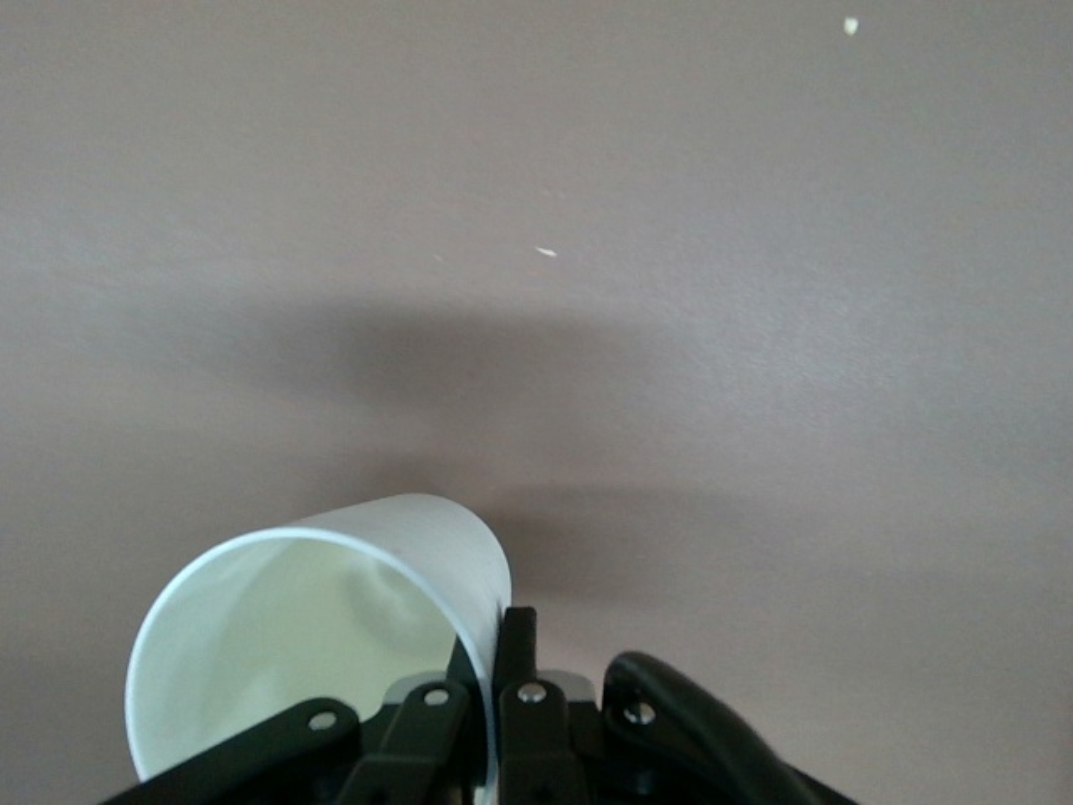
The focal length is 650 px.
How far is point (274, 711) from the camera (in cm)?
15.9
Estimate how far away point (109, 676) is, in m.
0.261
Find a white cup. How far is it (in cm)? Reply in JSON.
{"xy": [344, 602], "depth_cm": 19.8}
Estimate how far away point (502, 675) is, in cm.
12.7
